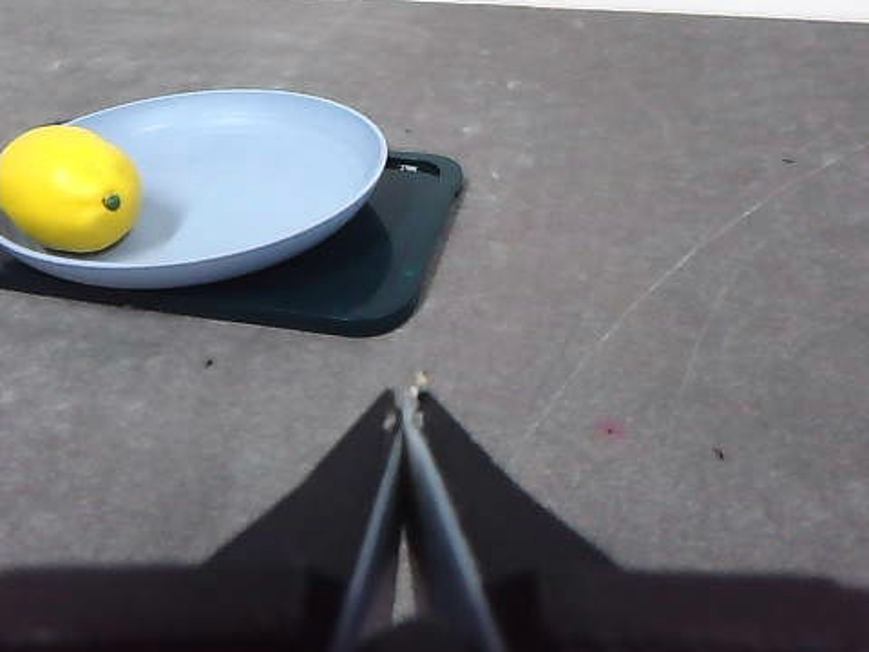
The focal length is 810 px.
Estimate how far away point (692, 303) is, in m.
0.363
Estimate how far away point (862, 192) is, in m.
0.443
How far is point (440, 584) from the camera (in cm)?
9.6
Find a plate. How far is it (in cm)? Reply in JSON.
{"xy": [256, 174], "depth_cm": 45.1}
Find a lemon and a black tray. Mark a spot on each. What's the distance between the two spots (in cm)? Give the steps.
Lemon: pixel (67, 187), depth: about 35.3 cm
Black tray: pixel (352, 287), depth: about 36.6 cm
Gap across the image: about 12.9 cm
Depth gap = 36.6 - 35.3 = 1.3 cm
Distance = sqrt(gap across the image^2 + depth gap^2) = sqrt(12.9^2 + 1.3^2) = 13.0 cm
